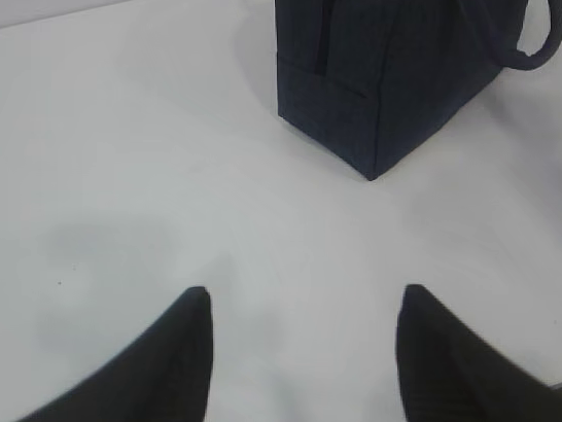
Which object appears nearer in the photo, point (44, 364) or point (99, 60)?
point (44, 364)

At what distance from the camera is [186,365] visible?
0.319 feet

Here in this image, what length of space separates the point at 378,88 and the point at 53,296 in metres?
0.273

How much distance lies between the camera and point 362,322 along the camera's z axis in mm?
344

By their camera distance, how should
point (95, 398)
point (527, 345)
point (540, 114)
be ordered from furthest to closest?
point (540, 114), point (527, 345), point (95, 398)

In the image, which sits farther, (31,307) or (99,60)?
(99,60)

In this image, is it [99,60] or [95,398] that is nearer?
[95,398]

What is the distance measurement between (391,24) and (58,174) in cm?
30.4

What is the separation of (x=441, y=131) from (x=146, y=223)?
265 mm

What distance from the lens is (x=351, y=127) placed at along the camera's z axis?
0.391 m

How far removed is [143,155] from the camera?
451 mm

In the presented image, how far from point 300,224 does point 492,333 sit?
154 mm

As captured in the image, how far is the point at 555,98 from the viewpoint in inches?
18.27

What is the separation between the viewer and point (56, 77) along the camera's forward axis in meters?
0.527

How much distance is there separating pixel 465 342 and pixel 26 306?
35.2cm

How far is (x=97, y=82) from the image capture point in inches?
20.37

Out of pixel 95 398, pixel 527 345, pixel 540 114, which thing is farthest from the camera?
pixel 540 114

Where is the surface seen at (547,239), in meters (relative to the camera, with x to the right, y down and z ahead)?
(0.197, 0.021, 0.373)

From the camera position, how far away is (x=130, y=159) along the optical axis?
0.449 metres

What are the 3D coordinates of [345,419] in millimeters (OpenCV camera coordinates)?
(38, 124, 308)

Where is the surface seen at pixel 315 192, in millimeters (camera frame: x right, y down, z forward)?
(28, -15, 413)

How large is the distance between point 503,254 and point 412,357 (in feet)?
0.969

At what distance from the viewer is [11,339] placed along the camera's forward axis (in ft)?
1.161
